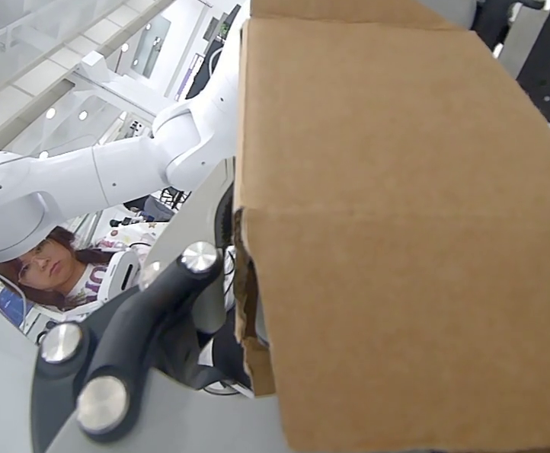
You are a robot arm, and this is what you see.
The real-world distance between point [450, 41] and point [78, 363] is approximately 13.6 centimeters.
The real-world distance between point [27, 19] and point [17, 34] is approximately 26.0 centimeters.
The real-world distance between point [35, 275] and point [55, 112] is approximately 490.0 centimeters.
The range from the camera to point [55, 112] is 476.9 centimeters.
From the lens, point [17, 34] is about 414.9 centimeters away.
From the lens, point [35, 275] is about 93.4 centimeters away.
